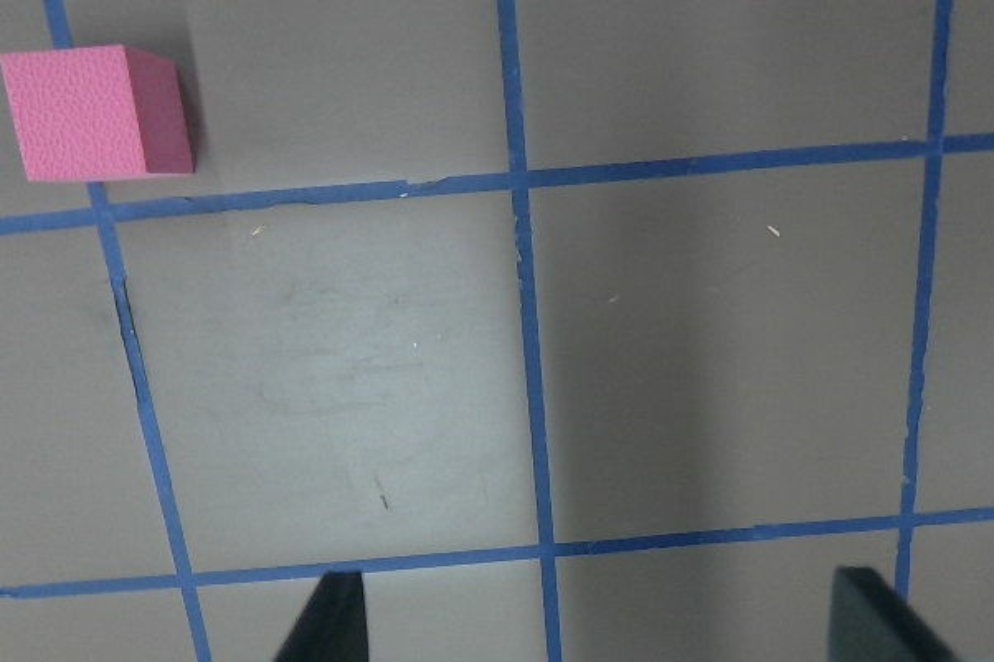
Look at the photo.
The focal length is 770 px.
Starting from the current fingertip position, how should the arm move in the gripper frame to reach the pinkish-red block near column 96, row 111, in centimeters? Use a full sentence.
The displacement from the fingertips to the pinkish-red block near column 96, row 111 in the end-effector frame is 23.2 cm left, 12.8 cm up and 23.8 cm forward.
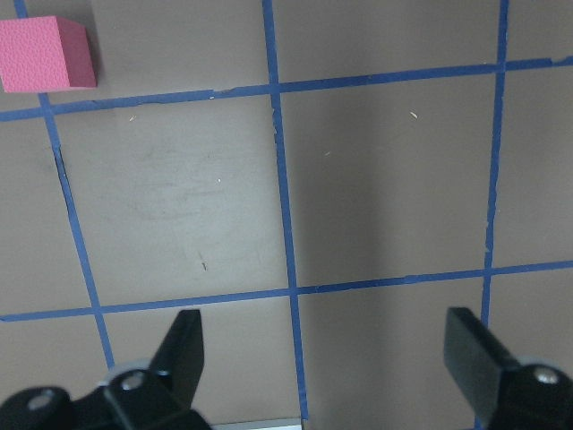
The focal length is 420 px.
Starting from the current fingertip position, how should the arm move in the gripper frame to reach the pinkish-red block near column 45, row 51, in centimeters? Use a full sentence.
The displacement from the fingertips to the pinkish-red block near column 45, row 51 in the end-effector frame is 23.5 cm left, 13.5 cm up and 23.4 cm forward.
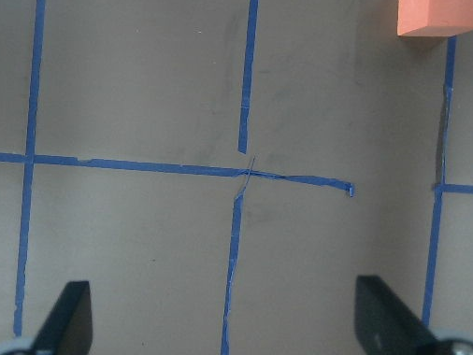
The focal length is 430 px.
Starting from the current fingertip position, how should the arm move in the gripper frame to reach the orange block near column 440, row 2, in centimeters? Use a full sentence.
The displacement from the fingertips to the orange block near column 440, row 2 in the end-effector frame is 24.6 cm right, 16.1 cm up and 30.6 cm forward.
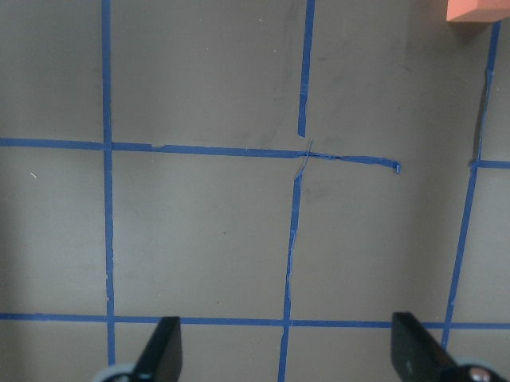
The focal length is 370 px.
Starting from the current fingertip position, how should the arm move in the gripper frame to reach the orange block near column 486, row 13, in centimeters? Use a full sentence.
The displacement from the fingertips to the orange block near column 486, row 13 in the end-effector frame is 24.8 cm right, 23.4 cm up and 28.7 cm forward.
